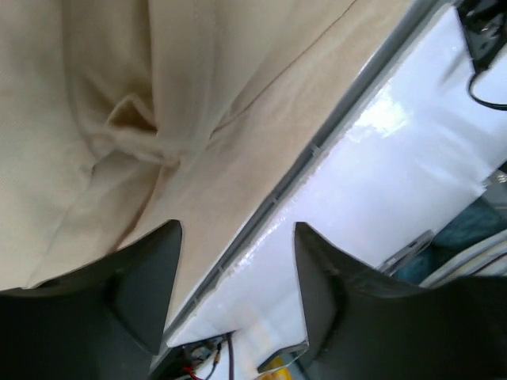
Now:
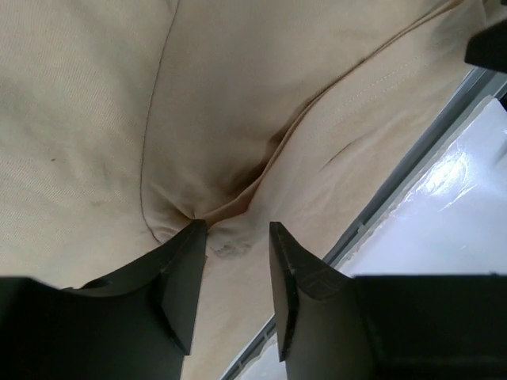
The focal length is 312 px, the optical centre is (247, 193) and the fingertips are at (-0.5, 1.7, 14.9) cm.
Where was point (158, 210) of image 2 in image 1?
[93, 106]
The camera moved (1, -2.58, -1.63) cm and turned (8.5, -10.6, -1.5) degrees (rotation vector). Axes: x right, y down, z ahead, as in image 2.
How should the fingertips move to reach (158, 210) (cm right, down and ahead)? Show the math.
Match in image 1: (93, 106)
Lens distortion: small
With the camera's turn undone = (93, 106) rotated by (-8.5, 10.6, 1.5) degrees = (164, 156)
Disparity in y = 156 − 210 = -54 px
Pixels from centre = 156 − 193 = -37 px
Depth = (focal length × move down − pixels from centre × move ahead) / disparity = (312 × (-2.58) − (-37) × (-1.63)) / (-54) = (-804.96 − 60.31) / (-54) = -865.27 / (-54) = 16.0 cm
Right of the camera = (x − centre x) × depth / focal length = (158 − 247) × 16.0 / 312 = -4.6 cm
Down from the camera = (y − centre y) × depth / focal length = (210 − 193) × 16.0 / 312 = 0.9 cm
From the fingertips = (right, down, depth) − fingertips = (-4.6, 0.9, 16.0) − (-0.5, 1.7, 14.9) = (-4.1, -0.8, 1.1) cm
Would closing now pinch that exact spot? maybe
